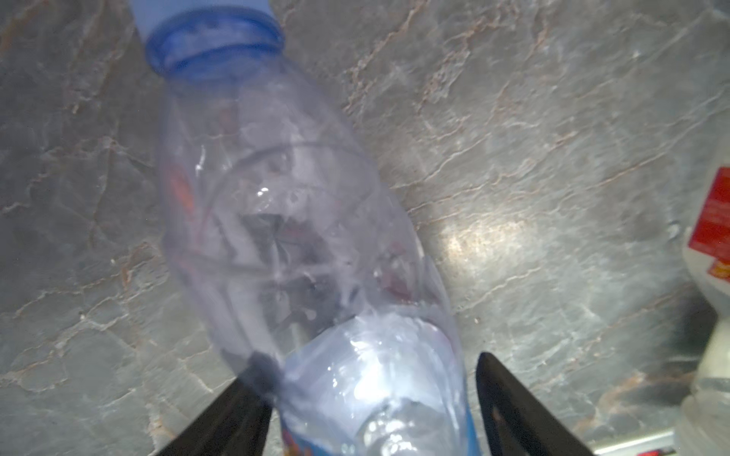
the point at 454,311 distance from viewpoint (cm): 11.7
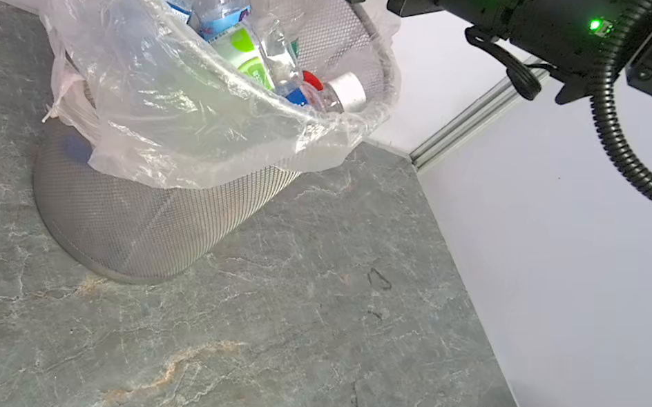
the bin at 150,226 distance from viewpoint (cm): 37.3
